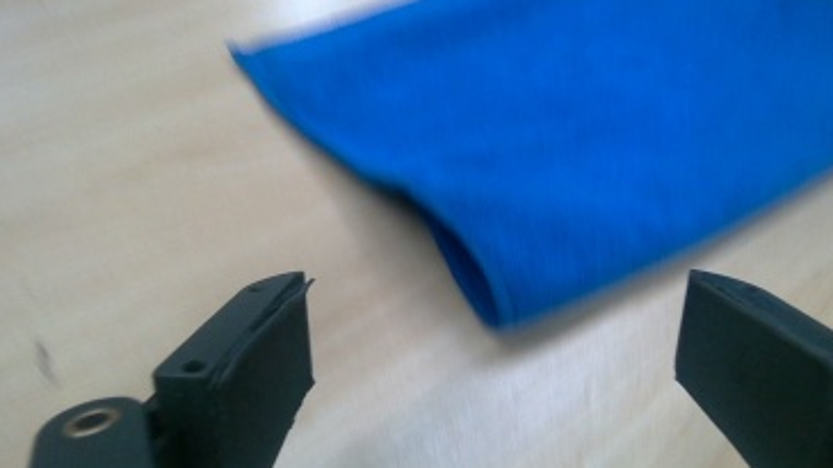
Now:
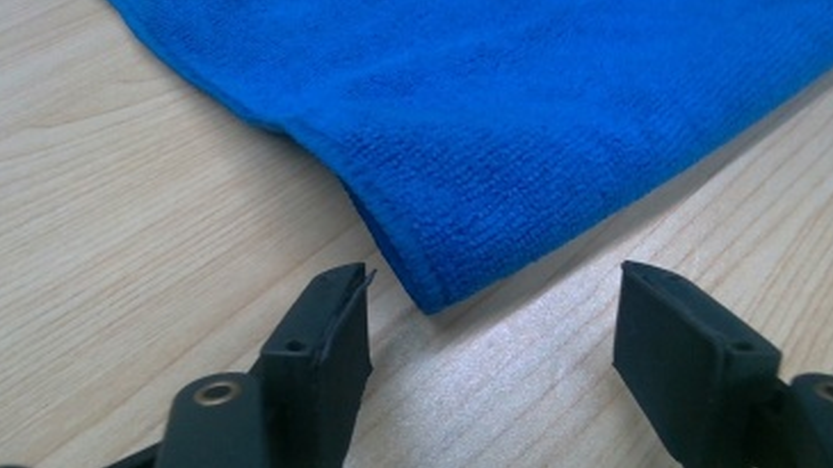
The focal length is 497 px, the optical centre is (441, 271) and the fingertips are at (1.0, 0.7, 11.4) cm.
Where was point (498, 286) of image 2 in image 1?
[552, 316]
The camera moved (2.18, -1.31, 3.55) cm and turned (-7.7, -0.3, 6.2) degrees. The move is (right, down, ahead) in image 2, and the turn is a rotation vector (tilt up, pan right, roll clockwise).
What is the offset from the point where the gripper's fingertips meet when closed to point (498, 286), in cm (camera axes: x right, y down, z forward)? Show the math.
Same point in image 1: (552, 316)
Lens distortion: small
Without the rotation = (552, 316) rotated by (7.7, 0.3, -6.2) degrees = (555, 237)
Shift in x = 555 − 498 = 57 px
Pixels from centre = 555 − 441 = 114 px
Depth = (focal length × move right − pixels from centre × move ahead) ÷ shift = (497 × 2.18 − 114 × 3.55) ÷ 57 = (1083.46 − 404.7) ÷ 57 = 678.76 ÷ 57 = 11.9 cm
Right of the camera = (x − centre x) × depth ÷ focal length = (498 − 441) × 11.9 ÷ 497 = 1.4 cm
Down from the camera = (y − centre y) × depth ÷ focal length = (286 − 271) × 11.9 ÷ 497 = 0.4 cm
From the fingertips = (right, down, depth) − fingertips = (1.4, 0.4, 11.9) − (1.0, 0.7, 11.4) = (0.4, -0.3, 0.5) cm
Between the fingers? maybe
